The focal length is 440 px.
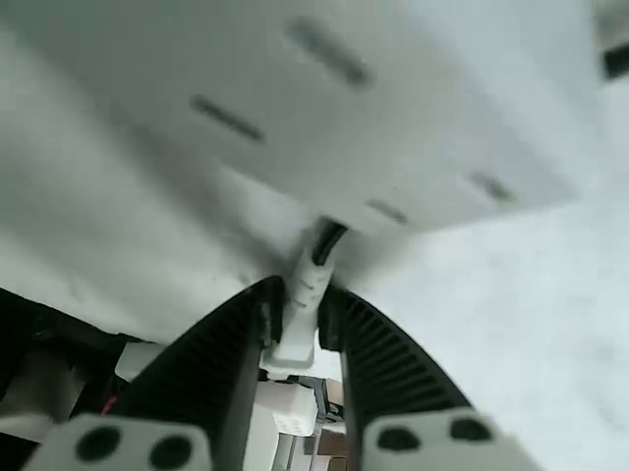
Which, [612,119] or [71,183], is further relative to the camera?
[71,183]

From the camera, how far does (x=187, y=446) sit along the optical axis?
2.81 inches

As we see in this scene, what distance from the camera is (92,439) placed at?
0.07m

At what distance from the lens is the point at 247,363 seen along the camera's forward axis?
0.10 m

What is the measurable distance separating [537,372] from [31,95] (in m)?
0.15

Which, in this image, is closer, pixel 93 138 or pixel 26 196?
pixel 93 138

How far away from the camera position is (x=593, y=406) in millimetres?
148

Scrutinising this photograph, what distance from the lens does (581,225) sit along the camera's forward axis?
0.08 meters

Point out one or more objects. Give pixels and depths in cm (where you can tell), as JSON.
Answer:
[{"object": "mid-table outlet socket", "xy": [324, 118]}, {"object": "white plug", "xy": [292, 344], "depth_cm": 13.0}]

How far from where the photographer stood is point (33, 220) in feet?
0.42

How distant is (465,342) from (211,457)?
0.08 meters

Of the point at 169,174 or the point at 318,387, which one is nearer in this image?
the point at 169,174

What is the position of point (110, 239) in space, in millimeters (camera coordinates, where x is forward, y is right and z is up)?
(129, -62, -1)

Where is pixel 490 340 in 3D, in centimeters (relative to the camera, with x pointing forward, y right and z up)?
(12.6, 4.7, -3.0)

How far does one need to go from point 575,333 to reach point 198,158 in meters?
0.10

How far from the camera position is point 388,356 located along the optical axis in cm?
10.0

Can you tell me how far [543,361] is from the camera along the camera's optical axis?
12.9cm

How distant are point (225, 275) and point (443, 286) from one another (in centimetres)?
6.3
